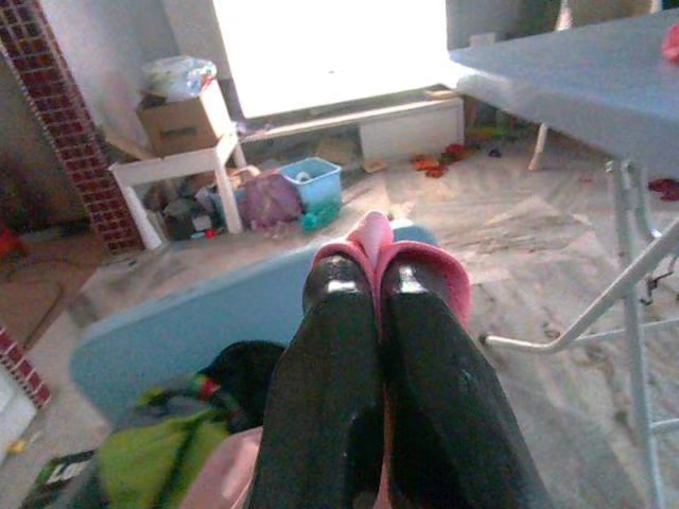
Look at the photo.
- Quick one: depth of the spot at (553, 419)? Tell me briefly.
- Close to 906 mm.
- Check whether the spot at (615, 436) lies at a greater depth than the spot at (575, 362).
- nope
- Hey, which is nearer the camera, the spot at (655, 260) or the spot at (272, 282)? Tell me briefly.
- The spot at (272, 282), I think.
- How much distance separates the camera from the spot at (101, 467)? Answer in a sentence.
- The camera is 286 mm from the spot at (101, 467).
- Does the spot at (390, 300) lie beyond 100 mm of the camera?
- nope
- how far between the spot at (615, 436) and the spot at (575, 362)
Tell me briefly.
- ~191 mm
